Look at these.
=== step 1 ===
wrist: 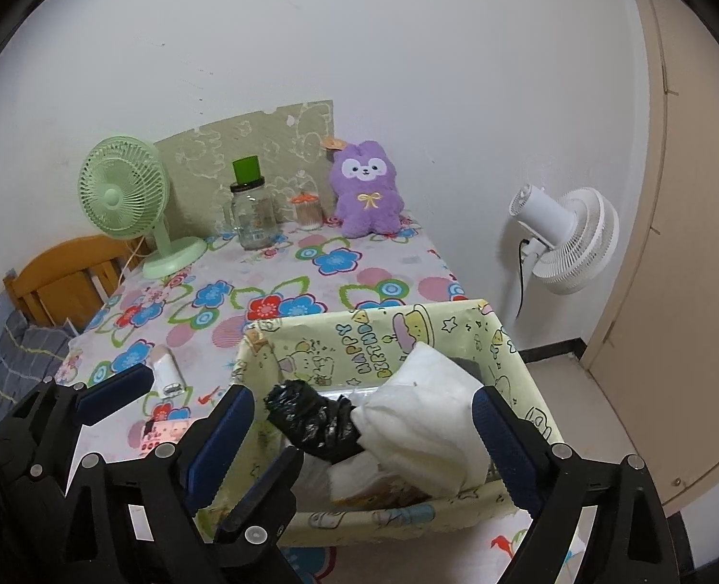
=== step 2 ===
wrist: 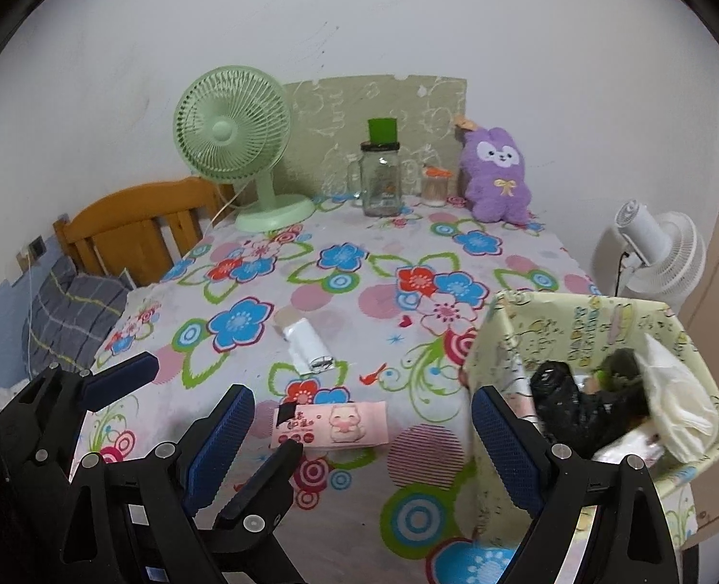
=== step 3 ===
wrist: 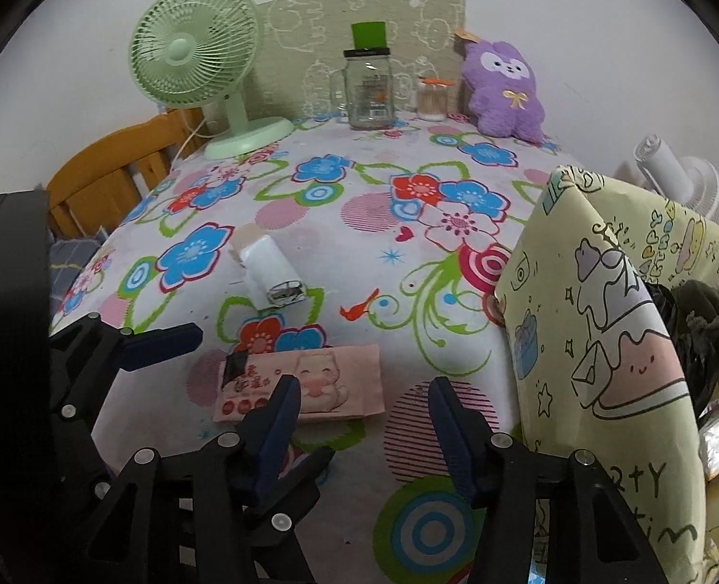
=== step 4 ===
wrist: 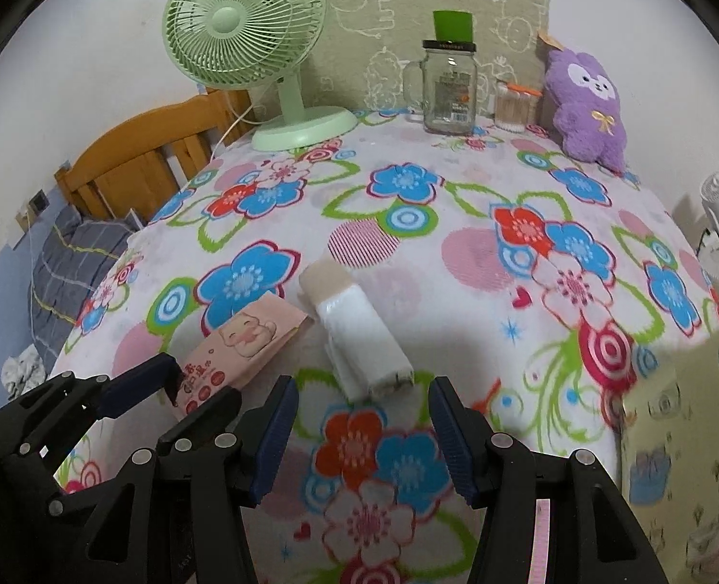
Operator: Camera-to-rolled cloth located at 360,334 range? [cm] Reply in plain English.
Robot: I'd estimate 14.9 cm.
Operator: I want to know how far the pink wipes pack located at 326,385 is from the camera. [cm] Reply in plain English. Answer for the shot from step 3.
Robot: It's roughly 13.9 cm from the lens.
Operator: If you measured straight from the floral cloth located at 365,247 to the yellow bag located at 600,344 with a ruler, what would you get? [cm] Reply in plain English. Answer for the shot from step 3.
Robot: approx 17.7 cm
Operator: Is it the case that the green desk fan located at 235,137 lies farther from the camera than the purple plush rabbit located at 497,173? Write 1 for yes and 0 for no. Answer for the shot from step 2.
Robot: 0
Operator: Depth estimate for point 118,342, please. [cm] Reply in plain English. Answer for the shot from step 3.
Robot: Around 11.3 cm.
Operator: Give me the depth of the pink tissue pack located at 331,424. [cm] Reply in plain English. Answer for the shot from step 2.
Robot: Roughly 21.1 cm from the viewpoint.
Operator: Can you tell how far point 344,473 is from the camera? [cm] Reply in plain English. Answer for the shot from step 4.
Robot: Roughly 11.9 cm from the viewpoint.
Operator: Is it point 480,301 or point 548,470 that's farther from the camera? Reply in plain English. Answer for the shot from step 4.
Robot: Looks like point 480,301.
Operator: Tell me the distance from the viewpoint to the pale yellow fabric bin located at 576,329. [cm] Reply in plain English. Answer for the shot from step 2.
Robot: About 18.4 cm.
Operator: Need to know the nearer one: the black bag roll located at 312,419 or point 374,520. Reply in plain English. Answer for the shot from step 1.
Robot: I'd say point 374,520.
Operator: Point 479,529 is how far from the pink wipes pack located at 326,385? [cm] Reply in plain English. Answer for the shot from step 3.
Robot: It's about 10.3 cm.
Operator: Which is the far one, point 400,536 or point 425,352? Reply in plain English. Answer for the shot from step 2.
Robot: Point 425,352 is further away.
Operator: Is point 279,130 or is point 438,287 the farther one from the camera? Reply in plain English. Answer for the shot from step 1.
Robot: Point 279,130, it's more distant.
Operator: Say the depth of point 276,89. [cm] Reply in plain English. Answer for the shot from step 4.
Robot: It's 46.1 cm away.
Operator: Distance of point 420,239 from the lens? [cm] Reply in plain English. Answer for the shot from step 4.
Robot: About 21.6 cm from the camera.
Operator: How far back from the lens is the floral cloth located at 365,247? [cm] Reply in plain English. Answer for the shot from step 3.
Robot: 22.1 cm from the camera.
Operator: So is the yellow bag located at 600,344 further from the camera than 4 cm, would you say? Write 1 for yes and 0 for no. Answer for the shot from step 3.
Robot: 1
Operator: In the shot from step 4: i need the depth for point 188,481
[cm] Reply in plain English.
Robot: 5.8 cm, roughly.
